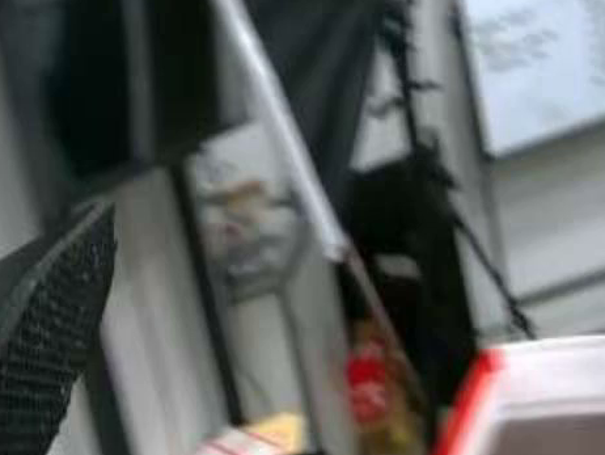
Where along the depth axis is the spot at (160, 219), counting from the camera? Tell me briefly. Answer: It's about 1.32 m away.
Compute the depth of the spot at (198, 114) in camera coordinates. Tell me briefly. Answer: Maybe 1.17 m.
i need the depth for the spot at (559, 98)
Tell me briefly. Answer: About 2.25 m from the camera.
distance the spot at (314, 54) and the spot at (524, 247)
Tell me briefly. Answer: About 1.62 m, straight-line.
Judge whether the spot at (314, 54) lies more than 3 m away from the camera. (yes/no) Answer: no
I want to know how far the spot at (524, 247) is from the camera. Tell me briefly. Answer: 2.53 m or so.
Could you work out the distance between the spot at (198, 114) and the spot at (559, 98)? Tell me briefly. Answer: Best guess: 1.56 m.
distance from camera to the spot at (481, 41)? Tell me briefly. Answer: Its depth is about 2.25 m.
